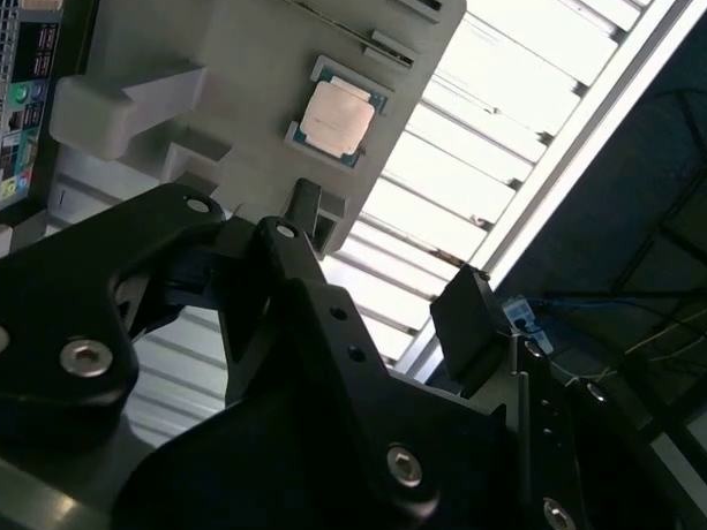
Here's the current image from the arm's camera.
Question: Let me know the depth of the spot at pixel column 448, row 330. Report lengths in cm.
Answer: Close to 13.9cm.

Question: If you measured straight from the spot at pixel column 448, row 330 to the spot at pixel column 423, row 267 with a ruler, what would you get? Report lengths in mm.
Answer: Around 256mm, point to point.

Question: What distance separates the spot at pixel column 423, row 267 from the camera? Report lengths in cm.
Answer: About 39.3cm.

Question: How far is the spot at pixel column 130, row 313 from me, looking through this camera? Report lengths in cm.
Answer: 8.4cm.

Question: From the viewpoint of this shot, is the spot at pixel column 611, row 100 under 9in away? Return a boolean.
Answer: False

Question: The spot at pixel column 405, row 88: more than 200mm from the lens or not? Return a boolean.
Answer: True

